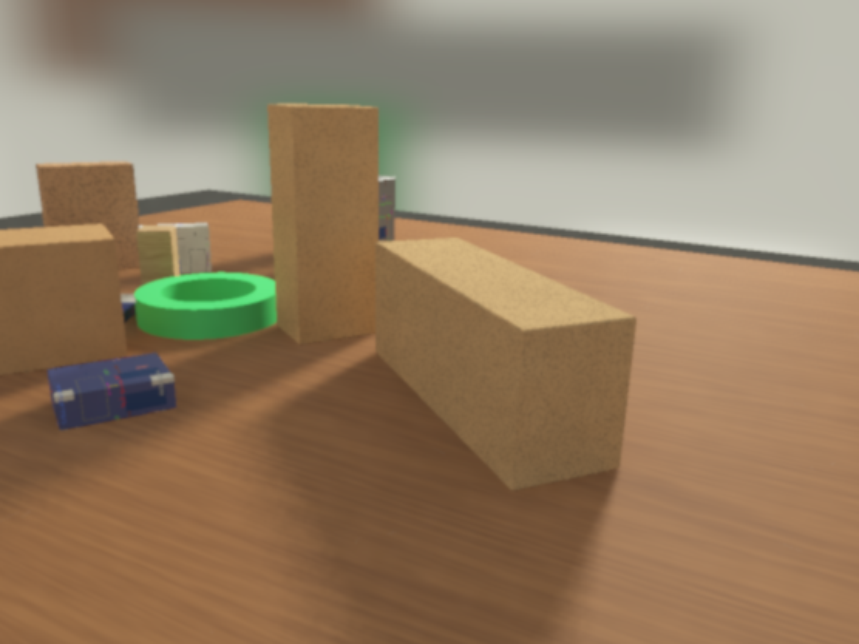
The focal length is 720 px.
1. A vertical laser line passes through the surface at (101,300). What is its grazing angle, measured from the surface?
0°
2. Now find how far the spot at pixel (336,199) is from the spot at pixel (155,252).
20.6 centimeters
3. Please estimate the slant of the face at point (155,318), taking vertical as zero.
0°
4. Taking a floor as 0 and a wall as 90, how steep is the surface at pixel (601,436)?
90°
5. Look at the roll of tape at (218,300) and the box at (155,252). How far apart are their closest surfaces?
1.0 centimeters
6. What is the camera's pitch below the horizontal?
18°
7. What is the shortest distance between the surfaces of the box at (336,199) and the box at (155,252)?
12.3 centimeters
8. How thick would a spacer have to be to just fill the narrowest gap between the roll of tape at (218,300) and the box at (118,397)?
8.6 centimeters
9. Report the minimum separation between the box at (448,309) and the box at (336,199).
3.9 centimeters
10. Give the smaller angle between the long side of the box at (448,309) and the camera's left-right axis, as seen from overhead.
67°
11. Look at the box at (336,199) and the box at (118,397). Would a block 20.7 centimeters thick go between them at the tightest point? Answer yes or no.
no
